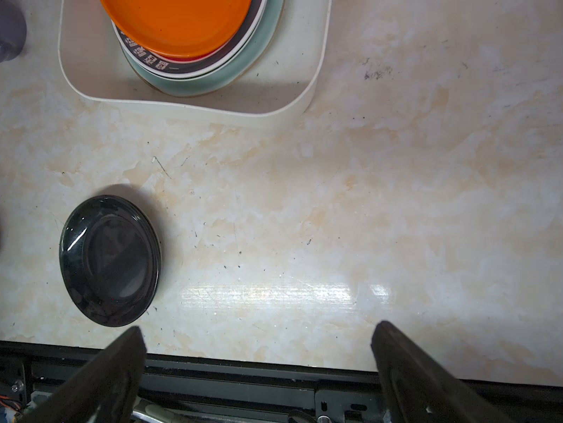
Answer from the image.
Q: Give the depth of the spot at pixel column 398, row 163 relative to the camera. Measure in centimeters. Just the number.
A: 25
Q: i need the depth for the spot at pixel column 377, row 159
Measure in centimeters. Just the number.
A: 25
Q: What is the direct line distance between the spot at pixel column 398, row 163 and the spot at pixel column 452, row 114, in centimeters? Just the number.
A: 6
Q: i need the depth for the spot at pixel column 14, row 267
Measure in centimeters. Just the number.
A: 32
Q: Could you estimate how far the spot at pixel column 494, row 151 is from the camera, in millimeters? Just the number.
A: 242
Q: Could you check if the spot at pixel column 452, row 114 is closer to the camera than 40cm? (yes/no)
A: yes
